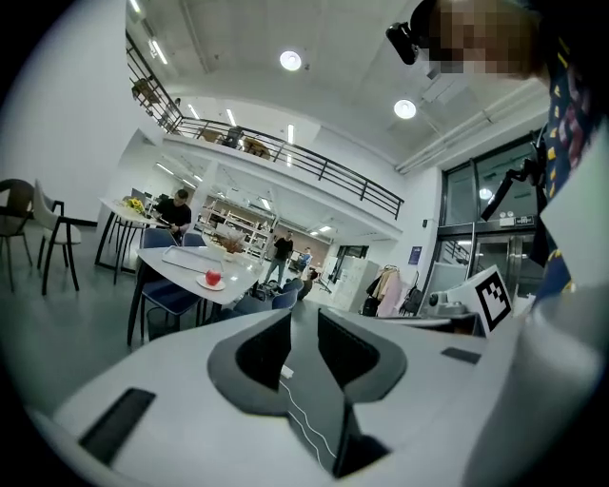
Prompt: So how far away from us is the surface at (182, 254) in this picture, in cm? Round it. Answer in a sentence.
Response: The depth of the surface at (182, 254) is 80 centimeters.

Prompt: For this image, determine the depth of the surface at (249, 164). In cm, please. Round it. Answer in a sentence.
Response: The surface at (249, 164) is at a depth of 314 centimeters.

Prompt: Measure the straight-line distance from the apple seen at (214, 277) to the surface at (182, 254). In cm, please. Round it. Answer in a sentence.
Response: The apple seen at (214, 277) and the surface at (182, 254) are 42 centimeters apart.

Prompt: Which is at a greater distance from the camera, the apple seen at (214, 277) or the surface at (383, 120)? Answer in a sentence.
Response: Of the apple seen at (214, 277) and the surface at (383, 120), the one with the larger depth is the surface at (383, 120).

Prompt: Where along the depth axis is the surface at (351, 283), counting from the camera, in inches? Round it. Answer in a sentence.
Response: The surface at (351, 283) lies at roughly 173 inches from the camera.

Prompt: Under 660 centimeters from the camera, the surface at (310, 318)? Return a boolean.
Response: true

